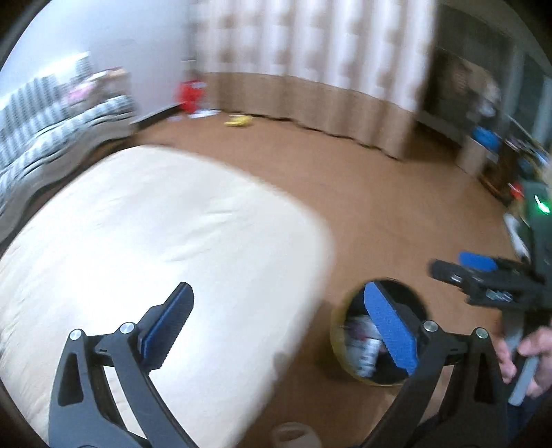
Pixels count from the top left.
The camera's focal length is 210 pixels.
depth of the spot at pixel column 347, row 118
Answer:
approx. 56.5 in
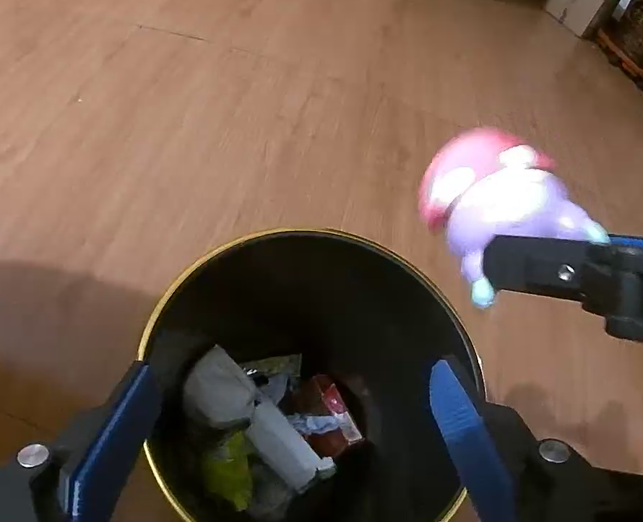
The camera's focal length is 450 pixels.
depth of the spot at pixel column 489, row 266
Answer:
approx. 5.9 in
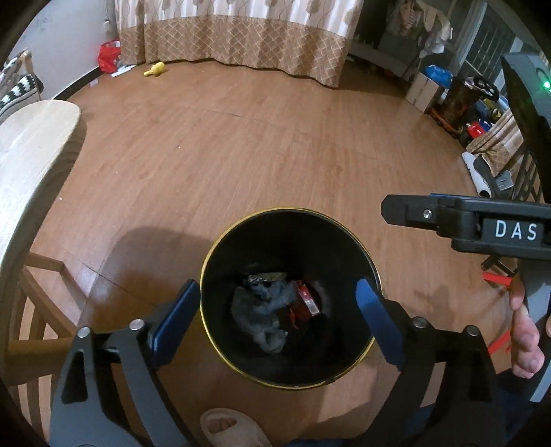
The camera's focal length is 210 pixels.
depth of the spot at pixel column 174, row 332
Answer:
approx. 3.0 in
